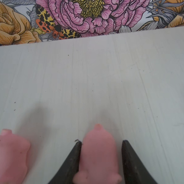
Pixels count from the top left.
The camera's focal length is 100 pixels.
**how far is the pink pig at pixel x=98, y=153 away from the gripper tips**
1.7cm

